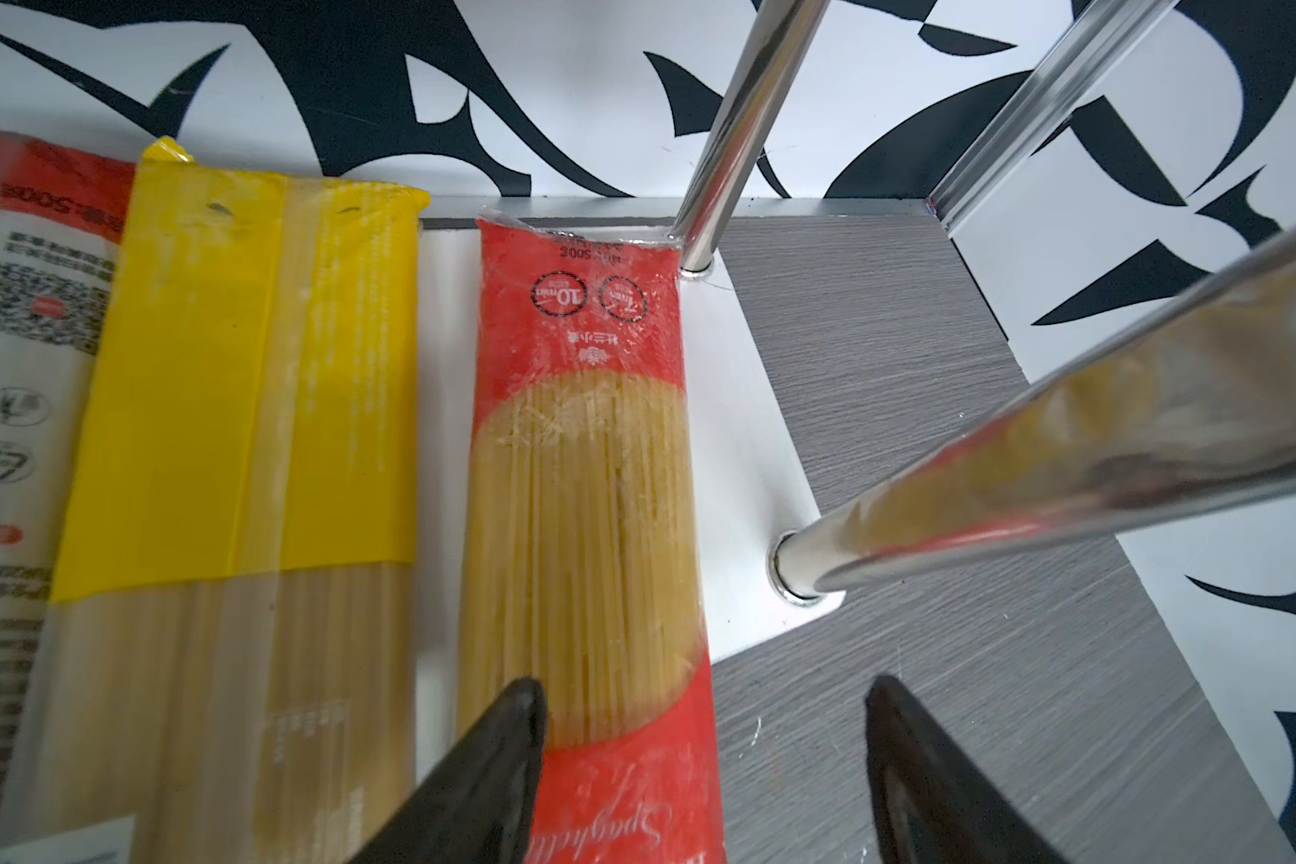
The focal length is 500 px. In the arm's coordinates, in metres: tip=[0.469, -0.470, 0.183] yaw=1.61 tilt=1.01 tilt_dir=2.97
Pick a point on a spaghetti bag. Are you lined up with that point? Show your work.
Spaghetti bag: pixel (579, 565)
Spot straight below the gripper: (620, 718)
Offset right in the image ~ -0.016 m
Offset up in the image ~ 0.041 m
Image right, in the arm's axes = (cos(yaw), sin(yaw)) = (cos(1.61), sin(1.61)) = (-0.039, 0.999)
Image up, in the arm's axes = (-sin(yaw), cos(yaw)) = (-0.999, -0.039)
Move = offset right * image right + offset up * image up = -0.016 * (-0.039, 0.999) + 0.041 * (-0.999, -0.039) = (-0.040, -0.018) m
New position = tip + move = (0.469, -0.470) + (-0.040, -0.018) = (0.429, -0.488) m
Distance to move = sqrt((-0.040)**2 + (-0.018)**2) = 0.044 m
Lined up (within 0.02 m)? 0.044 >= 0.02, so no
